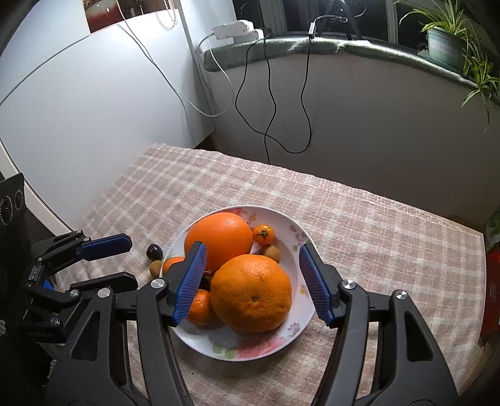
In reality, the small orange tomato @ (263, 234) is 0.9 in wide.
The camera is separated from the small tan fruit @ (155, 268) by 8.4 in.
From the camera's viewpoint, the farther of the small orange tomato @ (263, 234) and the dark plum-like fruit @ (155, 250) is the dark plum-like fruit.
